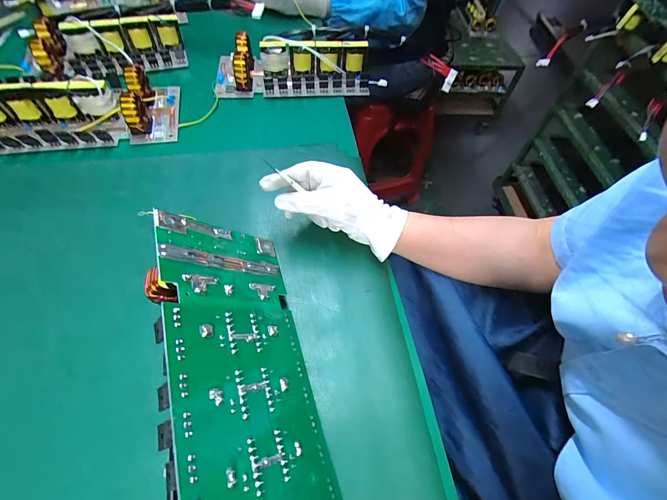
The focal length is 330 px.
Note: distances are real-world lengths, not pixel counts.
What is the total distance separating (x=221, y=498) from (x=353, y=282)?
8.88 inches

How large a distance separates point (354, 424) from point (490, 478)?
0.180 metres

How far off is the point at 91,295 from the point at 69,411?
110 millimetres

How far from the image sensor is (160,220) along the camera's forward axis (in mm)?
261

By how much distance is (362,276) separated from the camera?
0.373 m

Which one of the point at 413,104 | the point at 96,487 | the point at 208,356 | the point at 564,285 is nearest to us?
the point at 208,356

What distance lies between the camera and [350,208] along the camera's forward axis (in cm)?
34.7

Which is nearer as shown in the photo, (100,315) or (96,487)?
(96,487)

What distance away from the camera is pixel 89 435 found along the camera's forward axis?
10.96 inches

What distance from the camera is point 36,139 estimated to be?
1.445ft

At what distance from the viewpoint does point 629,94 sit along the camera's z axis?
0.848 metres

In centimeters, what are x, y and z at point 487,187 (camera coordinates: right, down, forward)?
(84.6, -34.4, 179.3)

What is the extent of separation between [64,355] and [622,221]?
50.9cm

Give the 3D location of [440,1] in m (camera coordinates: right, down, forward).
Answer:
(0.265, -0.616, 0.812)

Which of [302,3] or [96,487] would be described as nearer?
[96,487]

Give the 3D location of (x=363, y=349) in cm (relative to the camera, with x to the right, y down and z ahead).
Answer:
(3.1, 10.1, 33.2)

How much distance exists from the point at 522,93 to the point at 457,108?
0.914ft

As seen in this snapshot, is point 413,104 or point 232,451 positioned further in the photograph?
point 413,104

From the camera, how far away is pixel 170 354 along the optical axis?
0.214 m

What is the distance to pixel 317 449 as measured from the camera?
0.266 metres

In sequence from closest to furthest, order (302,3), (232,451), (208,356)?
1. (232,451)
2. (208,356)
3. (302,3)

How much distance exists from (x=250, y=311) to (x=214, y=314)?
38 millimetres

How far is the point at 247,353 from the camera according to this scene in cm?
26.0
